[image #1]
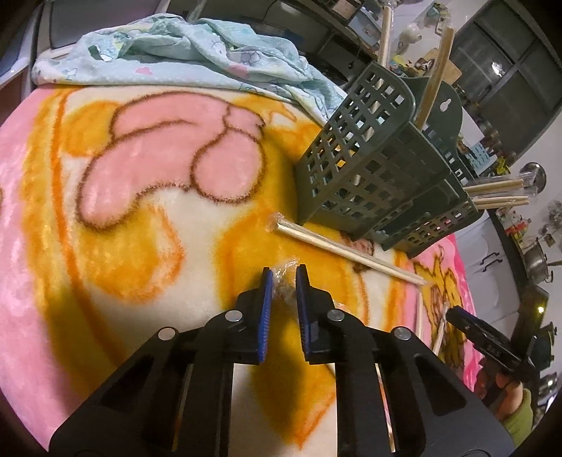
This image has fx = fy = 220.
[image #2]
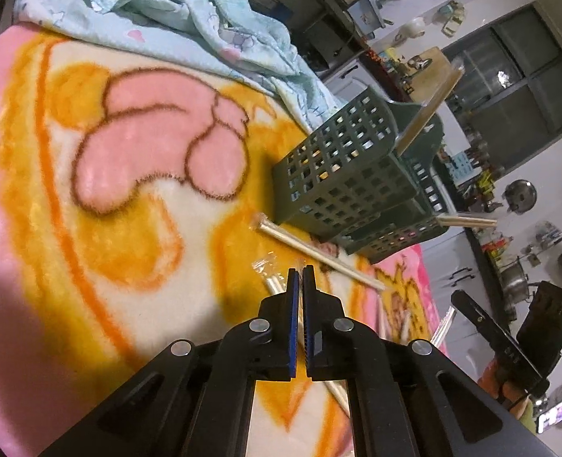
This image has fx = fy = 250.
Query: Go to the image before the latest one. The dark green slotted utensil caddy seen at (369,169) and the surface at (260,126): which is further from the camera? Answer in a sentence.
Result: My answer is the surface at (260,126).
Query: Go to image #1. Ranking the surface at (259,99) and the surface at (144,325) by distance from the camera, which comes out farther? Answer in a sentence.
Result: The surface at (259,99), it's more distant.
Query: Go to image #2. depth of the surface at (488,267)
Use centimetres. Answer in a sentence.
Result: I'd estimate 86.0 centimetres.
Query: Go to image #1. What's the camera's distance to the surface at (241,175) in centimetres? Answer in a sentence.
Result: I'd say 15.8 centimetres.
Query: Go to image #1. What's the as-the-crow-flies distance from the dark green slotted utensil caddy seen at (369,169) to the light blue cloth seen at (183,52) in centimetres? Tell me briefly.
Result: 26.3 centimetres
